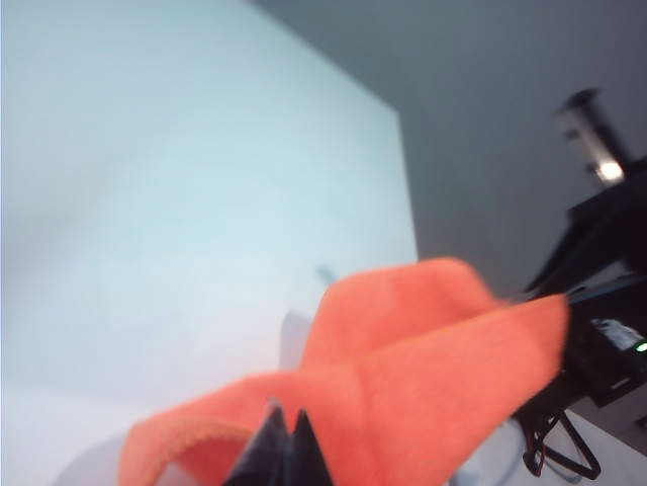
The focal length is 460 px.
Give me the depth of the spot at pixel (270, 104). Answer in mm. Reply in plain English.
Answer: Relative to the camera, the spot at pixel (270, 104) sits at a depth of 533 mm.
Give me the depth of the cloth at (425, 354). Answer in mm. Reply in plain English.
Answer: Relative to the camera, the cloth at (425, 354) sits at a depth of 196 mm.
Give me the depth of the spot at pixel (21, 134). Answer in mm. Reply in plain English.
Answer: Relative to the camera, the spot at pixel (21, 134) sits at a depth of 269 mm.
